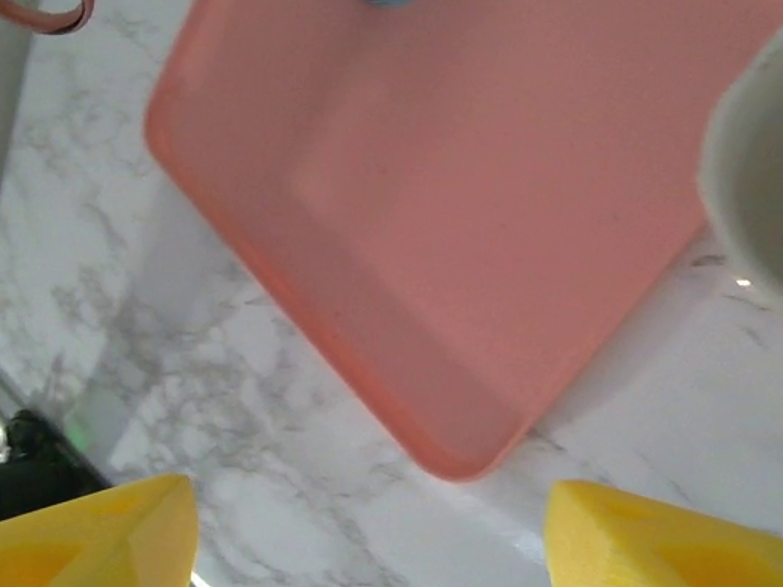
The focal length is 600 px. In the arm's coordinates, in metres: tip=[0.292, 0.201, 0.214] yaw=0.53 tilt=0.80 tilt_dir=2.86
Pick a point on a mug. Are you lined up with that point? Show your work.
Mug: at (777, 158)
Spot straight below the gripper: (645, 405)
Offset right in the image ≈ 0.055 m
Offset up in the image ≈ 0.079 m
Image right, in the arm's axes = (cos(yaw), sin(yaw)) = (cos(0.53), sin(0.53)) = (0.863, 0.506)
Image up, in the arm's axes = (-sin(yaw), cos(yaw)) = (-0.506, 0.863)
Move = offset right × image right + offset up × image up = 0.055 × (0.863, 0.506) + 0.079 × (-0.506, 0.863) = (0.007, 0.096) m
Target = tip + move = (0.292, 0.201) + (0.007, 0.096) = (0.299, 0.297) m
Distance to move = √(0.007² + 0.096²) = 0.096 m
Lined up (within 0.02 m)? 0.096 ≥ 0.02, so no
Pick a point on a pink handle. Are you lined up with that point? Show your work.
Pink handle: at (44, 21)
Spot straight below the gripper: (645, 405)
Offset right in the image ≈ -0.243 m
Offset up in the image ≈ 0.188 m
Image right, in the arm's axes = (cos(yaw), sin(yaw)) = (cos(0.53), sin(0.53)) = (0.863, 0.506)
Image up, in the arm's axes = (-sin(yaw), cos(yaw)) = (-0.506, 0.863)
Move = offset right × image right + offset up × image up = -0.243 × (0.863, 0.506) + 0.188 × (-0.506, 0.863) = (-0.305, 0.039) m
Target = tip + move = (0.292, 0.201) + (-0.305, 0.039) = (-0.013, 0.240) m
Distance to move = √((-0.305)² + 0.039²) = 0.307 m
Lined up (within 0.02 m)? 0.307 ≥ 0.02, so no
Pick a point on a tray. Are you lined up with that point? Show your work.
Tray: at (449, 176)
Spot straight below the gripper: (645, 405)
Offset right in the image ≈ -0.091 m
Offset up in the image ≈ 0.114 m
Image right, in the arm's axes = (cos(yaw), sin(yaw)) = (cos(0.53), sin(0.53)) = (0.863, 0.506)
Image up, in the arm's axes = (-sin(yaw), cos(yaw)) = (-0.506, 0.863)
Move = offset right × image right + offset up × image up = -0.091 × (0.863, 0.506) + 0.114 × (-0.506, 0.863) = (-0.136, 0.052) m
Target = tip + move = (0.292, 0.201) + (-0.136, 0.052) = (0.156, 0.253) m
Distance to move = √((-0.136)² + 0.052²) = 0.146 m
Lined up (within 0.02 m)? 0.146 ≥ 0.02, so no
